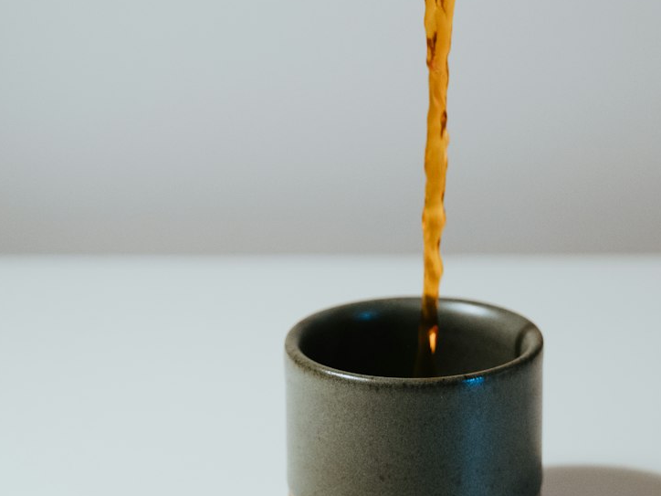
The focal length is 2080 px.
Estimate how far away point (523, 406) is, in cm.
66.0
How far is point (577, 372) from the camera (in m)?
0.862
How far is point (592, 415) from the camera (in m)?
0.809
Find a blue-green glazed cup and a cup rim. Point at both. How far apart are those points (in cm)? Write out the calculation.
Blue-green glazed cup: at (414, 446), depth ≈ 64.3 cm
Cup rim: at (410, 380), depth ≈ 64.4 cm
Offset in the image plane ≈ 2.0 cm
Depth offset = 64.4 - 64.3 = 0.1 cm
Distance = √(offset in the image plane² + depth offset²) = √(2.0² + 0.1²) = 2.0 cm
